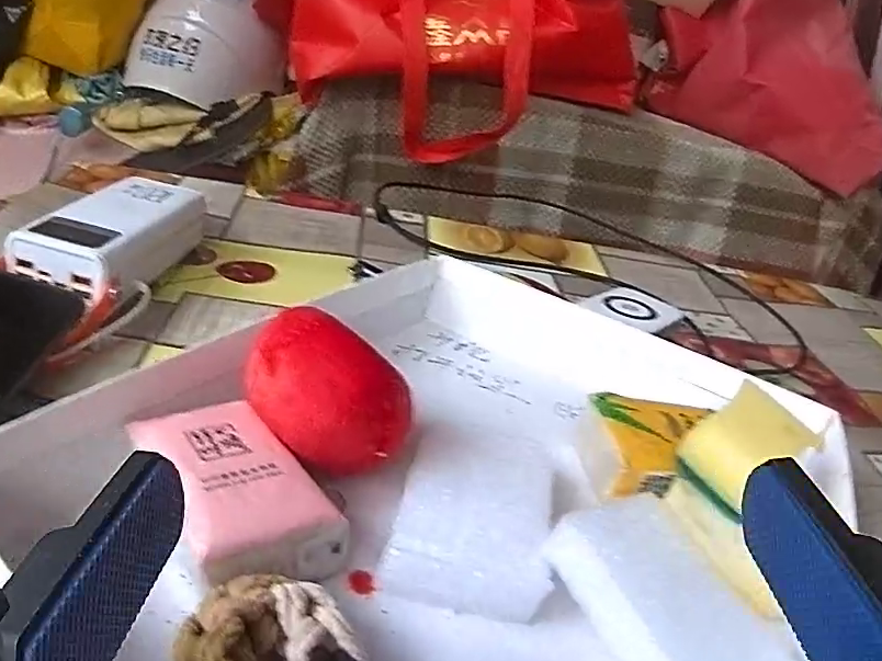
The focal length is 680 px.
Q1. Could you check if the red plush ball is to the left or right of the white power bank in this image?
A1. right

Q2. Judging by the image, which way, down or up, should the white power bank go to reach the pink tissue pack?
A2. down

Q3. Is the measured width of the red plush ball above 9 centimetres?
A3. No

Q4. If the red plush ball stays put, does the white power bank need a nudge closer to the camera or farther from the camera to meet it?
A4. closer

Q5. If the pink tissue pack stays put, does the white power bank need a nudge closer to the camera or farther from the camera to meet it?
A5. closer

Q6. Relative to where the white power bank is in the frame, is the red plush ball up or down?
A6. down

